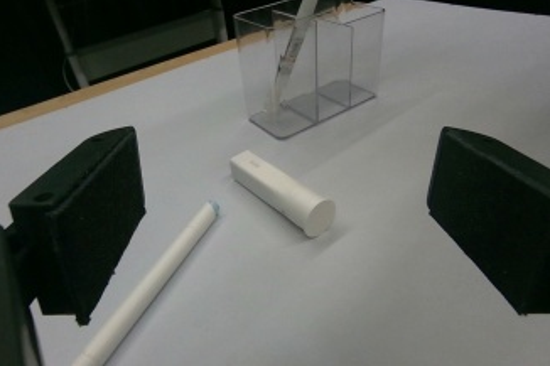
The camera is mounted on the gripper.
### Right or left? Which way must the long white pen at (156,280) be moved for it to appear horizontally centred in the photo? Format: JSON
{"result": "right"}

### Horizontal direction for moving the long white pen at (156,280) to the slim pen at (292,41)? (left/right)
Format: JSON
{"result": "right"}

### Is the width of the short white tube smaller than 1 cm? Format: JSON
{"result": false}

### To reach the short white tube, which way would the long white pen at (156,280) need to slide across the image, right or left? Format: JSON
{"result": "right"}

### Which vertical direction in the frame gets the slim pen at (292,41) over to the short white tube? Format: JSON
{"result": "down"}

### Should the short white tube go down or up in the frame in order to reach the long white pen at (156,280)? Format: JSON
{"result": "down"}

